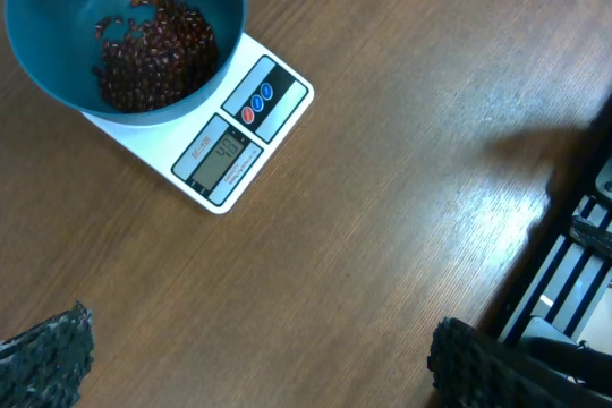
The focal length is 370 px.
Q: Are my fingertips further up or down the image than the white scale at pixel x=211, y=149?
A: The fingertips are further down in the image.
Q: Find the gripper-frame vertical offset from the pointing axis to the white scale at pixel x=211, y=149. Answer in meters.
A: Go 0.028 meters down.
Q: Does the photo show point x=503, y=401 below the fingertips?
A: Yes.
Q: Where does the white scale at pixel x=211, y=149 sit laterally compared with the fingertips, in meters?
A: It comes to 0.051 meters left.
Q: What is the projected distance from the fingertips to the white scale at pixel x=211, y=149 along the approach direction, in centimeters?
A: 24.7 centimeters along the approach axis.
